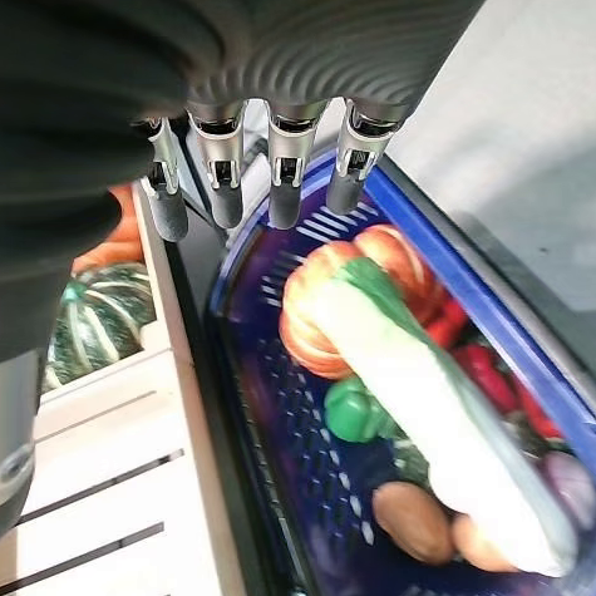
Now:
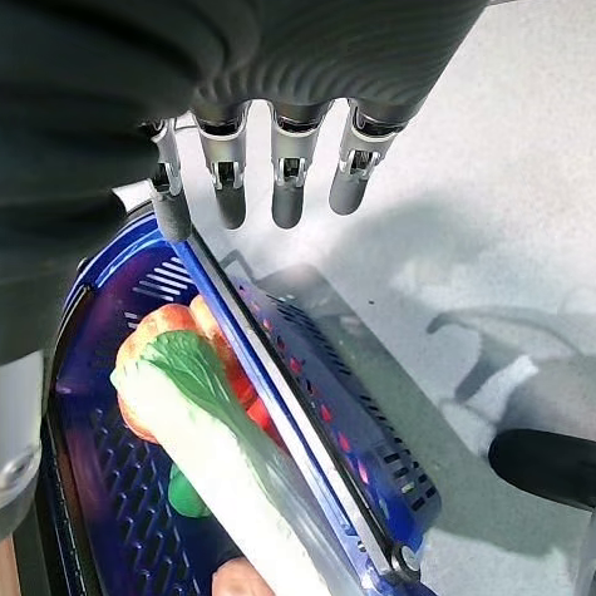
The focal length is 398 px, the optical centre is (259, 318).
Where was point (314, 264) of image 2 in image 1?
[469, 210]
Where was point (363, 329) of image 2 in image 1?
[530, 279]
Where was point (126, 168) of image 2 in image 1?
on the gripper
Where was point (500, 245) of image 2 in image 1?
out of view
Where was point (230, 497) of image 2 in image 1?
[421, 414]
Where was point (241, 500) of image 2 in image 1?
[433, 417]
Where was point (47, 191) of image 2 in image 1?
on the gripper
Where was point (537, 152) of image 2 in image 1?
out of view
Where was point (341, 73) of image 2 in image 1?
on the gripper
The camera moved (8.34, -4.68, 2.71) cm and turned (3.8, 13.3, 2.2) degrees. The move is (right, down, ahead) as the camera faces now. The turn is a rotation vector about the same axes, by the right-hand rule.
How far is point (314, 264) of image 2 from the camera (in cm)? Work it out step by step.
Same point in image 1: (469, 210)
Lens distortion: small
With the camera's turn undone = (469, 210) rotated by (-3.8, -13.3, -2.2) degrees = (357, 240)
Shift in x = 357 - 314 = 43 px
Pixels from centre = 357 - 259 = 98 px
Depth = (focal length * move right - pixels from centre * move ahead) / shift = (398 * 8.34 - 98 * 2.71) / 43 = (3319.32 - 265.58) / 43 = 3053.74 / 43 = 71.0 cm
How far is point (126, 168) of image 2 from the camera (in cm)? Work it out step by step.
Same point in image 1: it moves with the camera, so can't triangulate
Depth: about 5.8 cm
